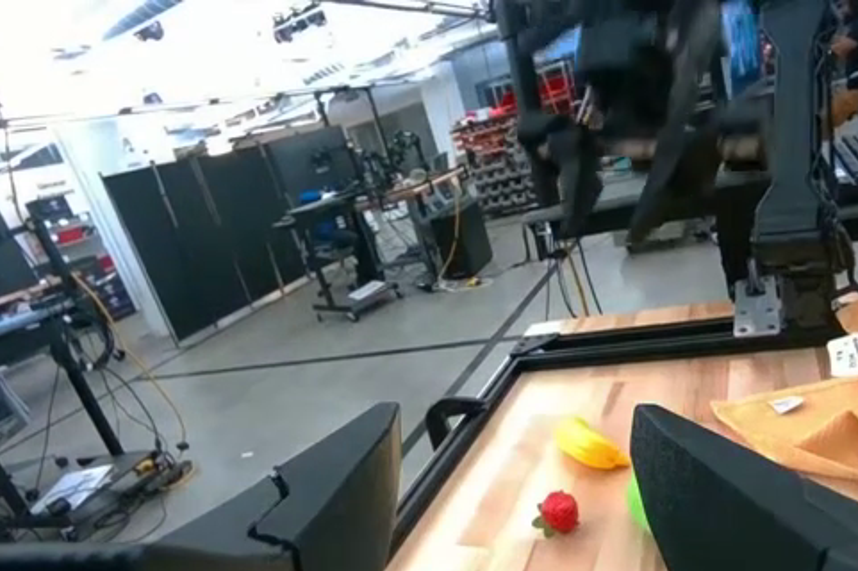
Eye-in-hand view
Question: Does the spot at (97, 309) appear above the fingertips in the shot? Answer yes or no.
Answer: Yes

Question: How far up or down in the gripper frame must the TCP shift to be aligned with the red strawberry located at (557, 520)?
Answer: 10.5 in down

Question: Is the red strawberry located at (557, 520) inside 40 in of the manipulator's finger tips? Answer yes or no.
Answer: Yes

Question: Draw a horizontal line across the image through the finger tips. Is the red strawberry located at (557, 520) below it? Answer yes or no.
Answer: Yes

